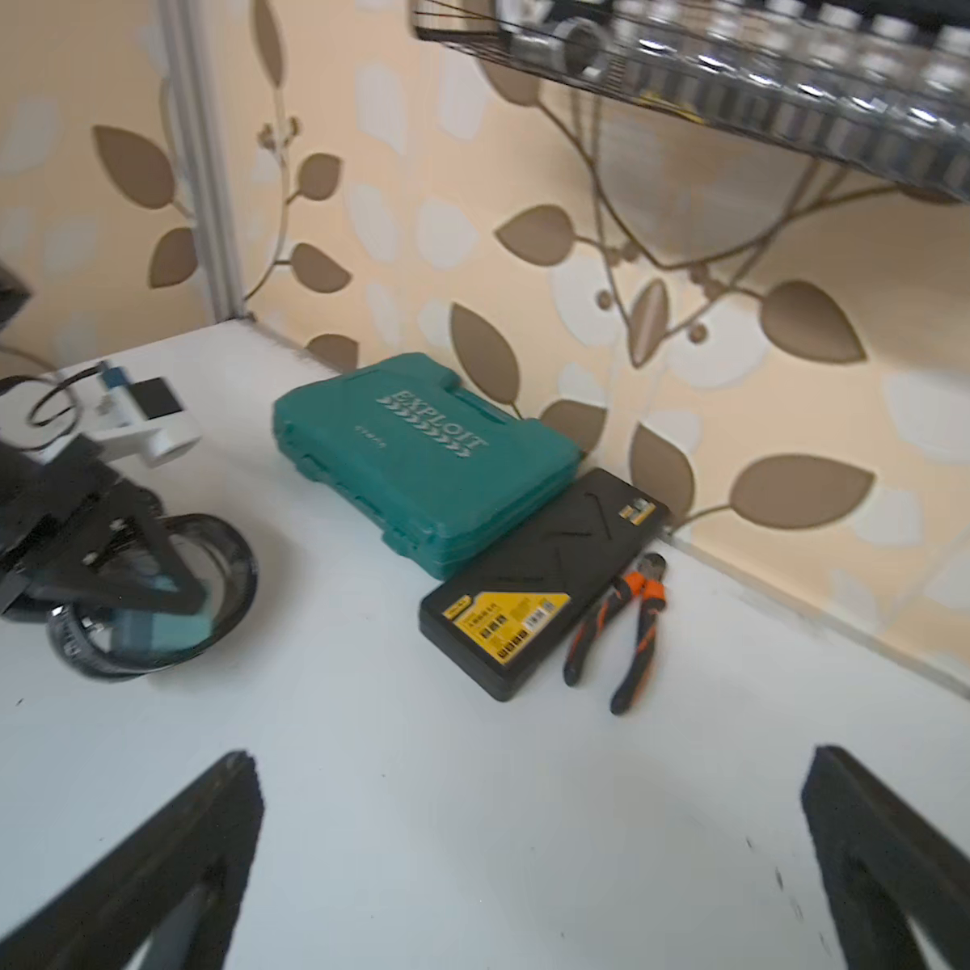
Advance the TCP 43 centimetres along its approach direction: would it remain short of the pouch seen at column 229, row 579? no
how much left or right till im lined up with the pouch seen at column 229, row 579
[cm] The left/right displacement of the pouch seen at column 229, row 579 relative to the tool tip is 19.5 centimetres left.
